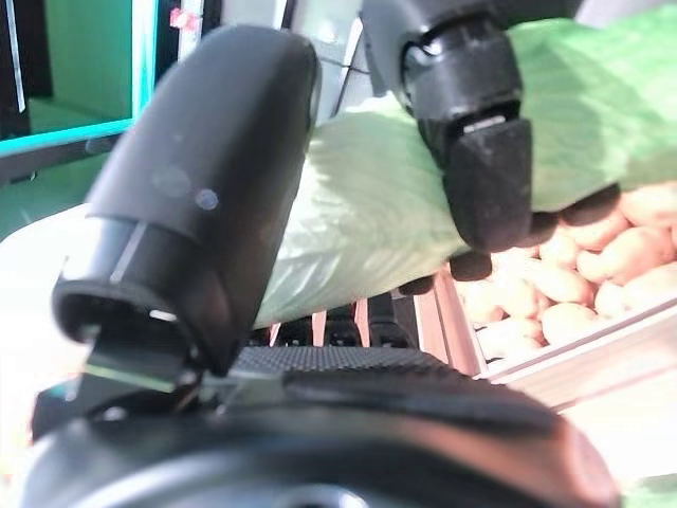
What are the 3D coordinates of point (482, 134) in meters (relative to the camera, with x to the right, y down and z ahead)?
(0.051, -0.036, 0.097)

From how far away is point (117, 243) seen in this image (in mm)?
49

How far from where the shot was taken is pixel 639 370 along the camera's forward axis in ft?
1.09

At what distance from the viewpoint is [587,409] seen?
371 millimetres

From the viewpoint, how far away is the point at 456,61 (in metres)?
0.10

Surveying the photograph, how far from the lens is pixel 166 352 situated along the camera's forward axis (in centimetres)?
5.4

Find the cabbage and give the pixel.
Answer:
[361,200]

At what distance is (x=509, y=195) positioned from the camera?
0.11 metres

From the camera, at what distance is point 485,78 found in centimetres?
9.2

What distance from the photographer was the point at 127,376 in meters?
0.05
